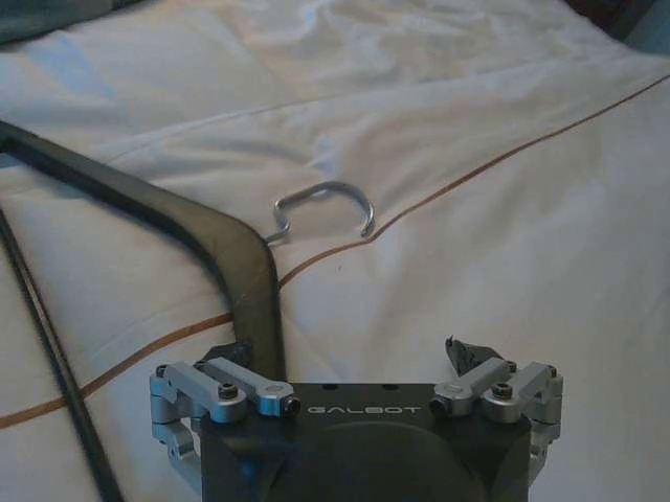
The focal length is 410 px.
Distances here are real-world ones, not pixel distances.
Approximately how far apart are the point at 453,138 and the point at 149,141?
27.8cm

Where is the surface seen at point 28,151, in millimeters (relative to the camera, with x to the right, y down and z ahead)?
(-229, -78, 308)

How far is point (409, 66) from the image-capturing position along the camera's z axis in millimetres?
577

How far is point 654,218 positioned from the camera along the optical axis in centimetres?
37.9

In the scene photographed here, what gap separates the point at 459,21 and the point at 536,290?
0.750m

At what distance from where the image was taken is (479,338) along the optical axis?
0.841 ft

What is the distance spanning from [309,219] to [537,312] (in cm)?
17.2

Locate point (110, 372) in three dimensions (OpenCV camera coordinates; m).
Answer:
(-0.116, 0.063, 0.214)

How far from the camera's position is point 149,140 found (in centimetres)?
34.7

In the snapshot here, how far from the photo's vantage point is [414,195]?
1.073 ft

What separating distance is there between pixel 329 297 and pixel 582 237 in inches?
8.53

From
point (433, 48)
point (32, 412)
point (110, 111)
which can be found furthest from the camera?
point (433, 48)

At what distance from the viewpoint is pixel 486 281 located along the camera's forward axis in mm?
286

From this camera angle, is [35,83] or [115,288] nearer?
[115,288]

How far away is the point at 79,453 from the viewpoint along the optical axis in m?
0.191

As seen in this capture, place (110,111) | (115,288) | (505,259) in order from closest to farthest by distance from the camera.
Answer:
(115,288) < (505,259) < (110,111)

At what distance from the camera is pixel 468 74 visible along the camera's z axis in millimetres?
626

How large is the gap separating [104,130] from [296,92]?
0.217 metres

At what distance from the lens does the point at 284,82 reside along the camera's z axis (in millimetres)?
482

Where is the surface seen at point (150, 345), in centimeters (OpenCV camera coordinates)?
(-10.0, 5.1, 22.6)

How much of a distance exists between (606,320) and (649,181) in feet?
0.826

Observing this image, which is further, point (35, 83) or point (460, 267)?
point (35, 83)

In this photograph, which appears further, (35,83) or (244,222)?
(35,83)
